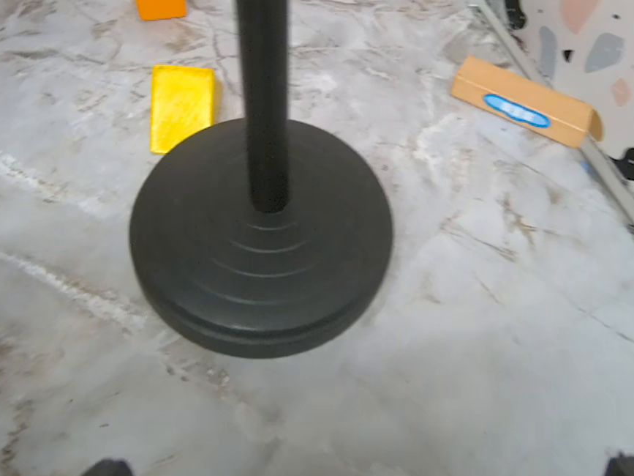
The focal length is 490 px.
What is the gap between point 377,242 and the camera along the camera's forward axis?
0.214 meters

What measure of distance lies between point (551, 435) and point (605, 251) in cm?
10.2

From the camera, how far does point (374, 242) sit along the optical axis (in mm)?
214

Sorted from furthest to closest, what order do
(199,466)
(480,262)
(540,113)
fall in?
(540,113), (480,262), (199,466)

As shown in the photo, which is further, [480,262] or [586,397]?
[480,262]

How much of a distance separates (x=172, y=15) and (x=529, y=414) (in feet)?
0.998

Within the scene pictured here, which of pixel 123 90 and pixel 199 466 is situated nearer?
pixel 199 466

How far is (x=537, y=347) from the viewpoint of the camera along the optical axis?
0.206m

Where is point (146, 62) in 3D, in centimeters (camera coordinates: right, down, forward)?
(-10.0, -9.8, 30.1)

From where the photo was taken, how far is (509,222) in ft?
0.808

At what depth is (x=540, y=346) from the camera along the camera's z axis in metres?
0.206

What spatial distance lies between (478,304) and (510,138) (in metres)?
0.119

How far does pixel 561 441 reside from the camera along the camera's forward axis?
0.183 metres

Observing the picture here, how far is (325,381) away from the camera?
0.193 meters

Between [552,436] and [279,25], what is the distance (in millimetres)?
169

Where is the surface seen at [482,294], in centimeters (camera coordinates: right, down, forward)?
(7.7, 2.4, 22.0)

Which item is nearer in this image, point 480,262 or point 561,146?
point 480,262

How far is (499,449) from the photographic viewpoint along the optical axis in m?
0.181

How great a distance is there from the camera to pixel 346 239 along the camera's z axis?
8.28 inches

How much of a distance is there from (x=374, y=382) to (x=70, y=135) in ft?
0.621

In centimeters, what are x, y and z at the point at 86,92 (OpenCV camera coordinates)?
(-12.4, -7.5, 28.1)

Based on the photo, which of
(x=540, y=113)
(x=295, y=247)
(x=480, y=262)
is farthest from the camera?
(x=540, y=113)
